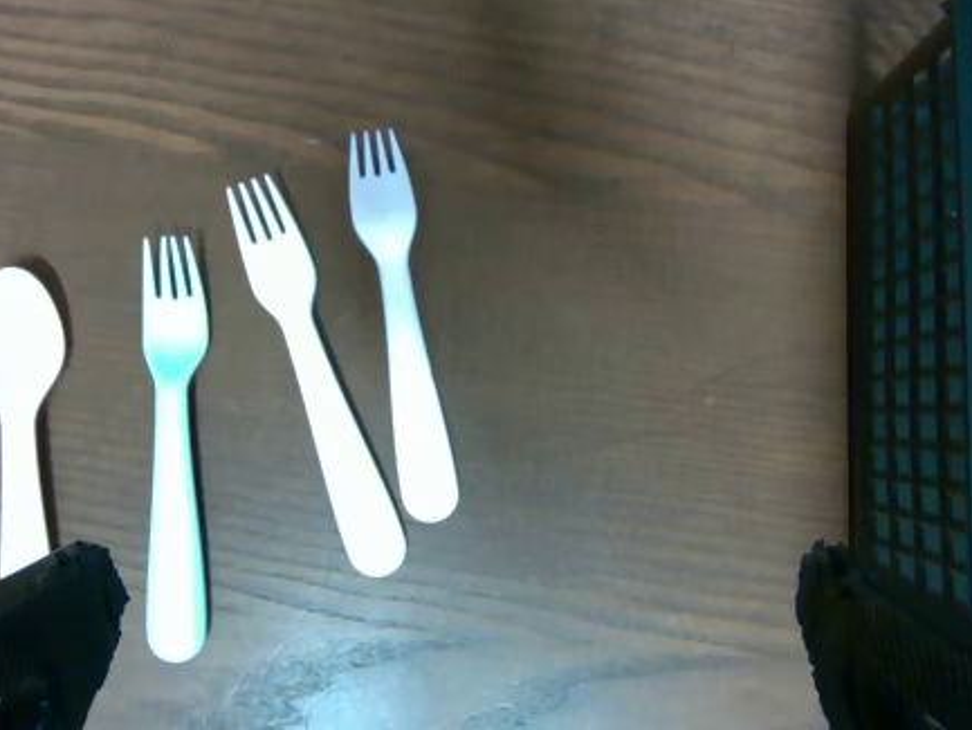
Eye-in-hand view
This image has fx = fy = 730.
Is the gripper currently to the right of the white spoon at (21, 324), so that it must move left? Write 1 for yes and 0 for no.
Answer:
1
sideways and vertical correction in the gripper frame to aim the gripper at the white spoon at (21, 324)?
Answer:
Left: 16.9cm / down: 5.2cm.
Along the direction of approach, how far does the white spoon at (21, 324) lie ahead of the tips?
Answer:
18.3cm.
